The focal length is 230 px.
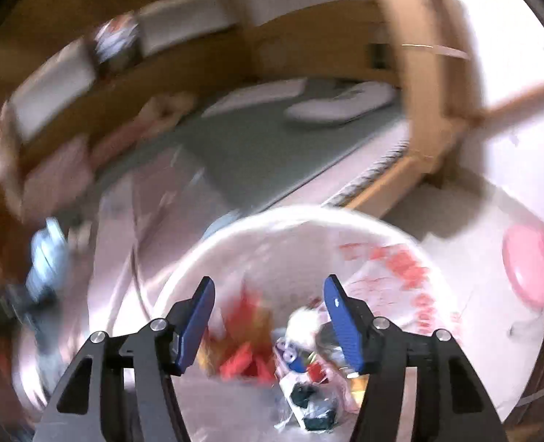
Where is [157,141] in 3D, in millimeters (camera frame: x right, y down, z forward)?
(-546, -379, 925)

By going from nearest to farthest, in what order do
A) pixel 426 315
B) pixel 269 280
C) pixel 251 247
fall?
pixel 426 315
pixel 251 247
pixel 269 280

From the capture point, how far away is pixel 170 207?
1.461 ft

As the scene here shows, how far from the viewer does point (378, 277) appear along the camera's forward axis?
23.3cm

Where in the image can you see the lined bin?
(403,249)

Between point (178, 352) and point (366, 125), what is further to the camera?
point (366, 125)

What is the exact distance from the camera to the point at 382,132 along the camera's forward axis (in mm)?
500

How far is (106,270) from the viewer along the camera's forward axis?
0.36 metres

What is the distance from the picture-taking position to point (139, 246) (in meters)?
0.38

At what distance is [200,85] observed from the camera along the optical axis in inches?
53.31

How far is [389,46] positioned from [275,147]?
2.486 ft

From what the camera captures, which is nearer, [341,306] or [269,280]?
[341,306]

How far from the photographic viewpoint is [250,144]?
1.943ft

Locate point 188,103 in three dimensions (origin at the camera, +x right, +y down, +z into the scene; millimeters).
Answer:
(-471, -664, 1087)

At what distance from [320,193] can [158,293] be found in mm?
313

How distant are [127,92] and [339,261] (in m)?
1.61

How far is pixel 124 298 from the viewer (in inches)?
11.79

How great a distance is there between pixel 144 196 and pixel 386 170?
59.1 cm
